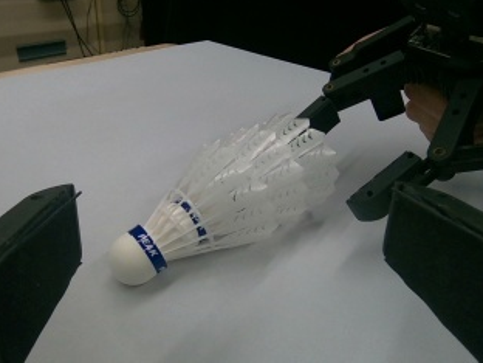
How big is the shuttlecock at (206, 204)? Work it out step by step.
Actual size ≈ 12.7 cm
Edge pixels: (110, 248), (329, 149)
Size in pixels = √((329 - 110)² + (248 - 149)²) = 240 px
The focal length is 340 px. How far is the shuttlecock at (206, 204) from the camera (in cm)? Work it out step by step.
Distance = focal length · actual size / size in pixels = 340 · 12.7 / 240 = 18.0 cm
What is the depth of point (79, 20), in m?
1.476
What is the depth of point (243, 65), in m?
0.507
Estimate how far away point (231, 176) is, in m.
0.167
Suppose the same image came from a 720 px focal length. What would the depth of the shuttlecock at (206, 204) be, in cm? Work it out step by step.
Distance = focal length · actual size / size in pixels = 720 · 12.7 / 240 = 38.1 cm
